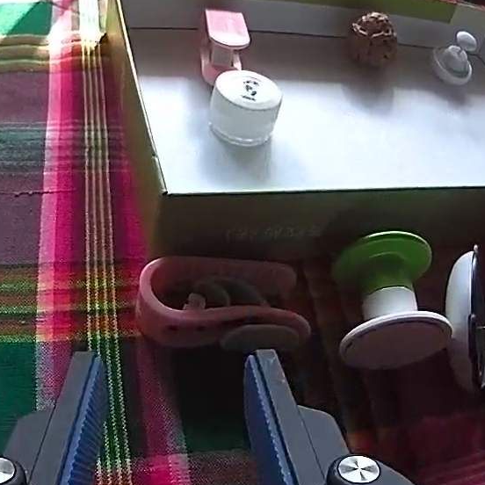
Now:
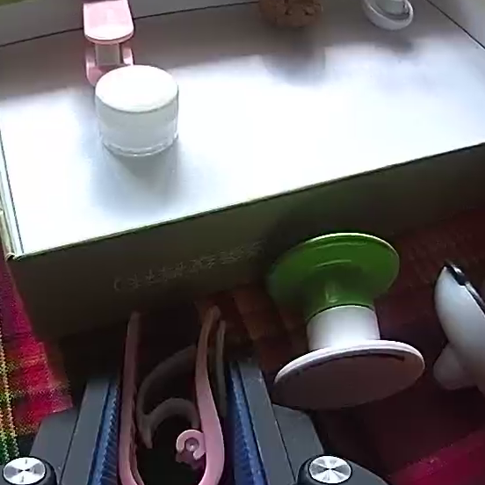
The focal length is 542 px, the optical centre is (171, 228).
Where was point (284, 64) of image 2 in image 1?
[360, 94]
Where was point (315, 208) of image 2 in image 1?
[373, 207]
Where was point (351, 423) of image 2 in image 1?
[378, 377]
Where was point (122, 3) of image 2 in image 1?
[239, 16]
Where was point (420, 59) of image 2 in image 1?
[471, 112]
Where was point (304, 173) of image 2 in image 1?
[366, 184]
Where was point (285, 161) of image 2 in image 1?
[353, 171]
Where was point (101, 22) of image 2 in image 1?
[222, 28]
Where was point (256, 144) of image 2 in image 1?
[331, 153]
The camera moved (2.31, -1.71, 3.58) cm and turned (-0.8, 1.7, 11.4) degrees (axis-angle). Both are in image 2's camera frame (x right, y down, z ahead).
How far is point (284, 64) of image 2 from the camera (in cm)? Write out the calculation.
In image 1: (360, 94)
Lens distortion: too large to triangulate
Estimated depth ≈ 21.1 cm
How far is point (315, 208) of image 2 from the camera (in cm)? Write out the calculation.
In image 1: (373, 207)
Lens distortion: too large to triangulate
Estimated depth ≈ 12.7 cm
